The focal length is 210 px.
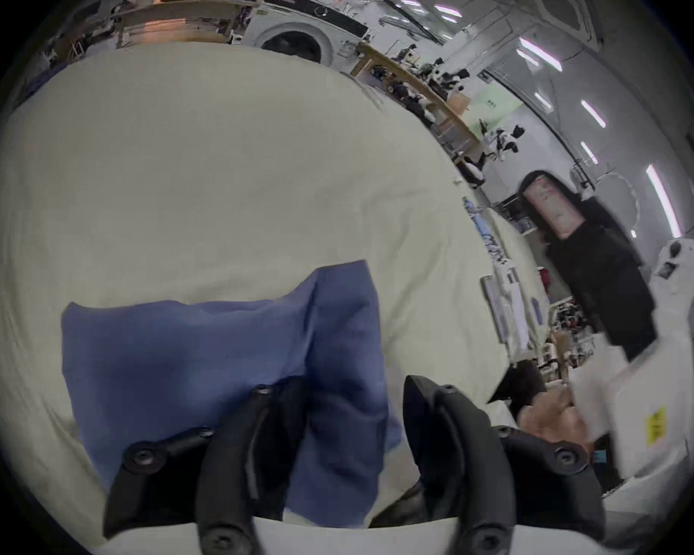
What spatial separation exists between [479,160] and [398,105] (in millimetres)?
3479

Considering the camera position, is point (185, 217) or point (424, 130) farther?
point (424, 130)

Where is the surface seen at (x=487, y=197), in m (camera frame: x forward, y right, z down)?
(3.799, 3.012, -1.746)

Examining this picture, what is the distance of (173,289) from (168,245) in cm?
3.8

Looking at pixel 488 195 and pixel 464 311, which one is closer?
pixel 464 311

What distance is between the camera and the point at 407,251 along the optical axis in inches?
11.78

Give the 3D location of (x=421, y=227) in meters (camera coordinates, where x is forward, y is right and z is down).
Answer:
(0.355, 0.130, -0.089)

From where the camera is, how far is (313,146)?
27.7 centimetres

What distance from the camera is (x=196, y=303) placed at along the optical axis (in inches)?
4.93

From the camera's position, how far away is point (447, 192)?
0.534m

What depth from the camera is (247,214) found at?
0.594 ft

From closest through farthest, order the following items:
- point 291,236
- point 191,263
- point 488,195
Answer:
point 191,263 → point 291,236 → point 488,195

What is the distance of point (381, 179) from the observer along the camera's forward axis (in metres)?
0.341

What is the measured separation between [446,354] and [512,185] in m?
4.991

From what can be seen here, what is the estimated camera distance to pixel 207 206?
0.527 ft

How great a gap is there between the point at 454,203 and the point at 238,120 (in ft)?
1.778

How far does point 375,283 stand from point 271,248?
4.69 inches

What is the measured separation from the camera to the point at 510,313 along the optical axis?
47.3 centimetres

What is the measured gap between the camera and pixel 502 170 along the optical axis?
11.019 feet

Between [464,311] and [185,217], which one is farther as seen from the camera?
[464,311]

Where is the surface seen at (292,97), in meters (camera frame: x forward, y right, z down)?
(0.317, -0.107, -0.352)

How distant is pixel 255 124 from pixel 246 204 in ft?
0.503

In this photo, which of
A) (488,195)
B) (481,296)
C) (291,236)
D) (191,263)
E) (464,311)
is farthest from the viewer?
(488,195)
